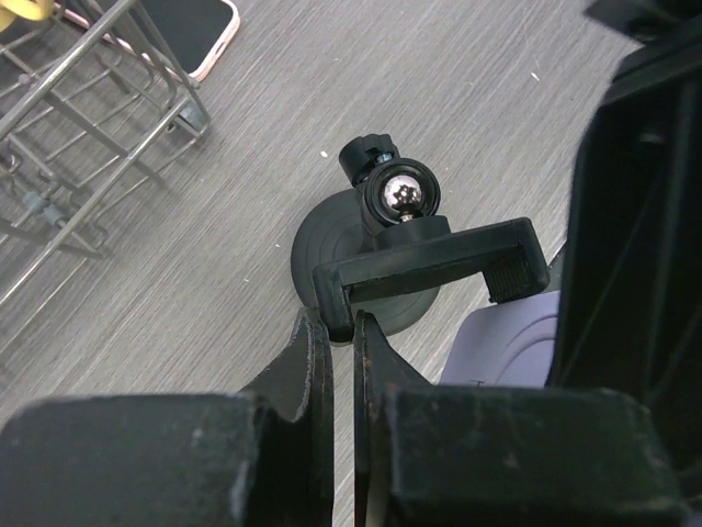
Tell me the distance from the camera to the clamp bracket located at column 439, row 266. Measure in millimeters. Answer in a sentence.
The depth of the clamp bracket located at column 439, row 266 is 131 mm.
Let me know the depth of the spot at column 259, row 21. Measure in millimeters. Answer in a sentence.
The spot at column 259, row 21 appears at a camera distance of 351 mm.
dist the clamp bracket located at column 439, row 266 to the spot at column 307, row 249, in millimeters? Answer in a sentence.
Going straight from the clamp bracket located at column 439, row 266 to the spot at column 307, row 249 covers 192 mm.
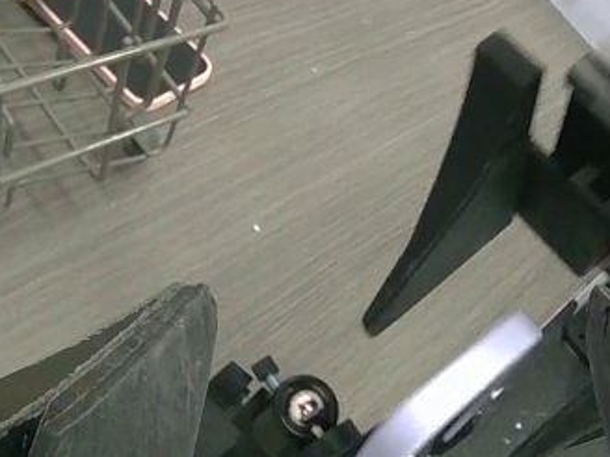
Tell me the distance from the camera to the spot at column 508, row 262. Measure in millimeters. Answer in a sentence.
The depth of the spot at column 508, row 262 is 596 mm.
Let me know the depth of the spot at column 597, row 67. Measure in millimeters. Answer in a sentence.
The spot at column 597, row 67 appears at a camera distance of 208 mm.
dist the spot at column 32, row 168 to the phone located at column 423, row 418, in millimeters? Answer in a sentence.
Going straight from the spot at column 32, row 168 to the phone located at column 423, row 418 covers 265 mm.
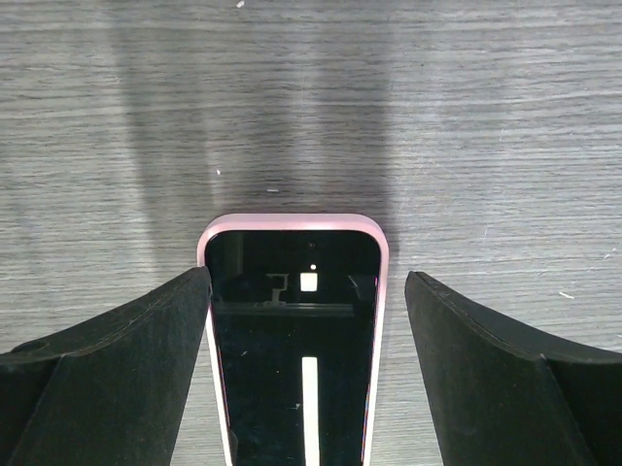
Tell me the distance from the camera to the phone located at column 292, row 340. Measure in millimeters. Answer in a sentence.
The depth of the phone located at column 292, row 340 is 169 mm.
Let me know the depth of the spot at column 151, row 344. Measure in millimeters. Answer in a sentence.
The spot at column 151, row 344 appears at a camera distance of 96 mm.
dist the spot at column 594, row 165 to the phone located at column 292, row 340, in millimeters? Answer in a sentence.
Going straight from the spot at column 594, row 165 to the phone located at column 292, row 340 covers 144 mm.
